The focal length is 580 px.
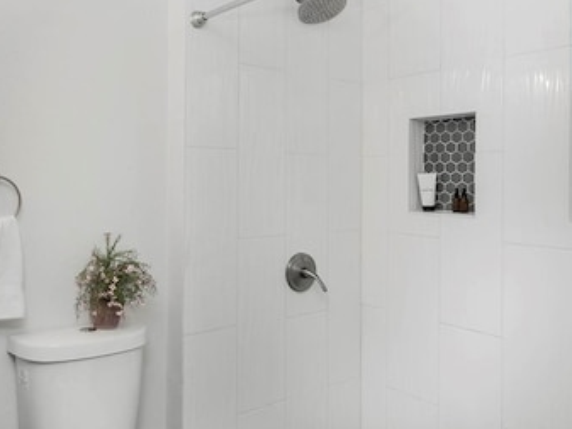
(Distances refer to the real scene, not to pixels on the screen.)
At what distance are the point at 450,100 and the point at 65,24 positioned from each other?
147cm

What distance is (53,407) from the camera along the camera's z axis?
168cm

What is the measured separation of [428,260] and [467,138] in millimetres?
517

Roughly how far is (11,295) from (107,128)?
26.0 inches

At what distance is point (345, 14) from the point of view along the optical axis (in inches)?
103

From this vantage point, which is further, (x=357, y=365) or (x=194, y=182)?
(x=357, y=365)

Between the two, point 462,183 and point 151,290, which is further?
point 462,183

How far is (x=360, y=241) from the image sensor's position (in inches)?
106

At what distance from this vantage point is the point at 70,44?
190cm

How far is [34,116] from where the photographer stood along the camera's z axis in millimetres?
1818

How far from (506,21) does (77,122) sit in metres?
1.57

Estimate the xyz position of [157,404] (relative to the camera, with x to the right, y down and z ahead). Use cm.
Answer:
(-49, 72, 211)

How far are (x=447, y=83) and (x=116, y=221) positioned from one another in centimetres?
140

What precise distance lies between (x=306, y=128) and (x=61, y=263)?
114 cm

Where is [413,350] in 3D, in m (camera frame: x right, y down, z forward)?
(0.53, 0.58, 2.50)

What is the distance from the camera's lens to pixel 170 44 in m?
2.15

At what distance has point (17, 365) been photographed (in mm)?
1730

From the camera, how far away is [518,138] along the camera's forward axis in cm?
218

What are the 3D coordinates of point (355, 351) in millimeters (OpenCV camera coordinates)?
(311, 631, 2676)

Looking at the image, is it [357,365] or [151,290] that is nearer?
[151,290]

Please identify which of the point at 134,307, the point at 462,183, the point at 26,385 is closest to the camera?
the point at 26,385

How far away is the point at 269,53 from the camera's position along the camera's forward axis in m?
2.32

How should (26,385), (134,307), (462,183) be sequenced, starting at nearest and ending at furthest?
(26,385)
(134,307)
(462,183)
